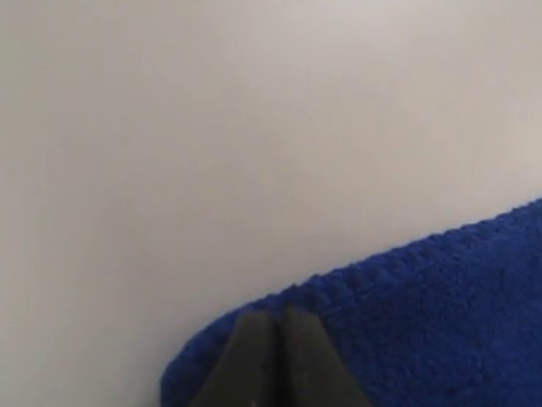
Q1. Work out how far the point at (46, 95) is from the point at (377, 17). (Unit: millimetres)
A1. The distance from the point at (46, 95) to the point at (377, 17) is 82 mm.

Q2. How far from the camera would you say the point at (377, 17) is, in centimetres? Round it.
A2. The point at (377, 17) appears at a camera distance of 18 cm.

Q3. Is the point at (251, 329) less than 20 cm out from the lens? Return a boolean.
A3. True

